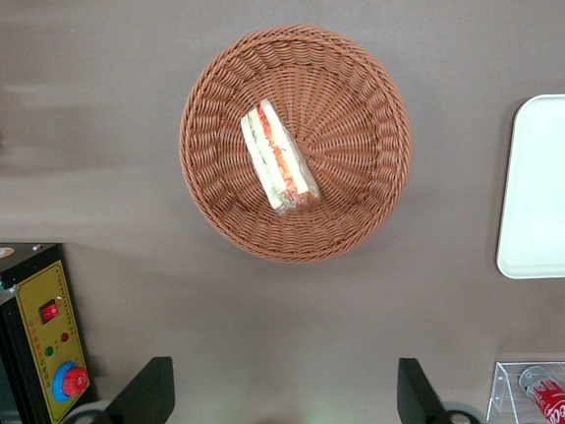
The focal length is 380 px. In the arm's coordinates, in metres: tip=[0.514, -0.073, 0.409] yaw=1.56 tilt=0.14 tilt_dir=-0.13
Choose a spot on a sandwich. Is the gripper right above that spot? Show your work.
Sandwich: at (280, 158)
Spot straight below the gripper: (311, 193)
Error right in the image ≈ -0.033 m
Error up in the image ≈ 0.059 m
Image right, in the arm's axes = (cos(yaw), sin(yaw)) = (cos(1.56), sin(1.56)) = (0.011, 1.000)
Image up, in the arm's axes = (-sin(yaw), cos(yaw)) = (-1.000, 0.011)
Move = error right × image right + error up × image up = -0.033 × (0.011, 1.000) + 0.059 × (-1.000, 0.011) = (-0.059, -0.032) m
New position = tip + move = (0.514, -0.073) + (-0.059, -0.032) = (0.455, -0.105) m
Distance to move = √((-0.059)² + (-0.032)²) = 0.067 m
Lined up (within 0.02 m)? 0.067 ≥ 0.02, so no
